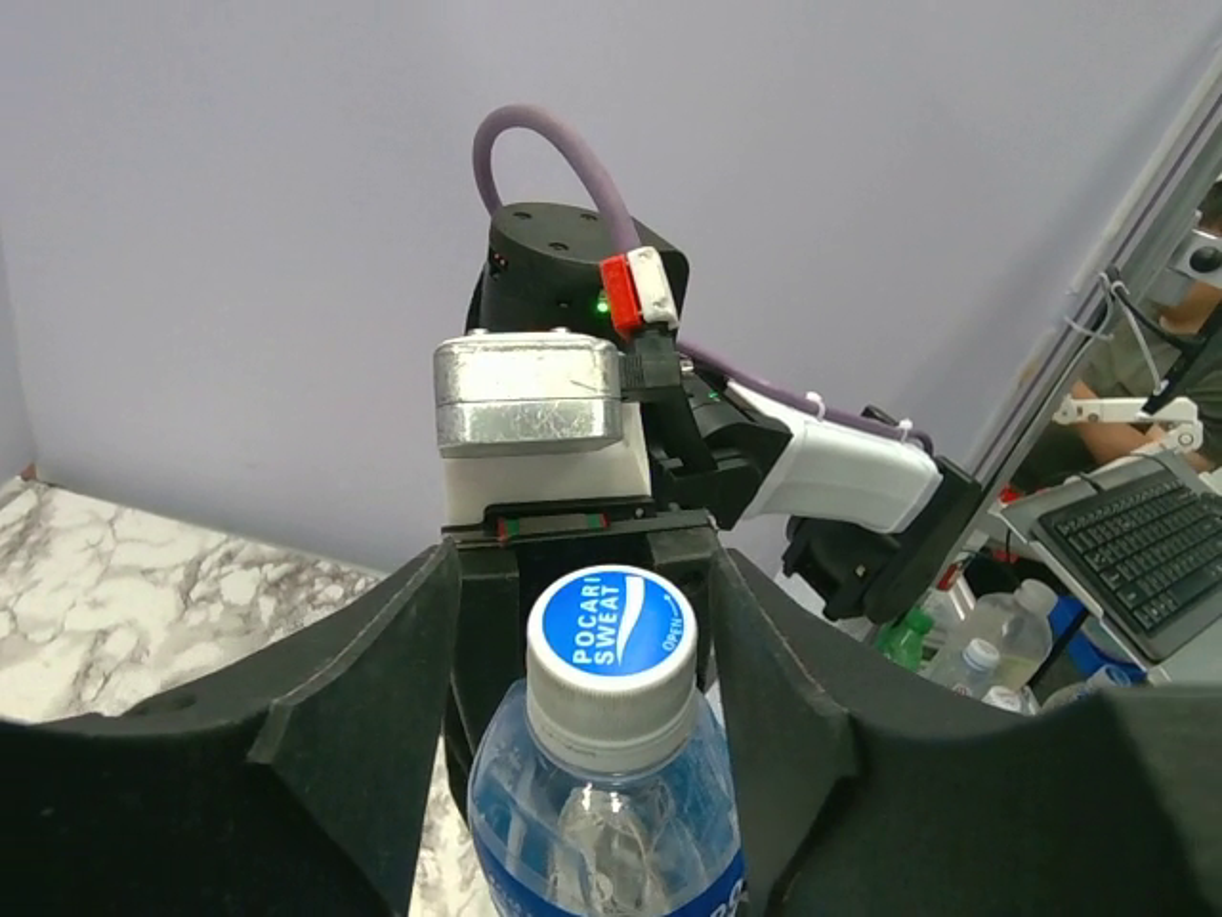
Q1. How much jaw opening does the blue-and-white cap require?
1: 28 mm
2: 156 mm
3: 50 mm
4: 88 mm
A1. 1

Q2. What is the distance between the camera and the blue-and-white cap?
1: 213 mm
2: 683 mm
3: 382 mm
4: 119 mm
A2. 4

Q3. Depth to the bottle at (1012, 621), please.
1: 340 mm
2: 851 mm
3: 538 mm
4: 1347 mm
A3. 2

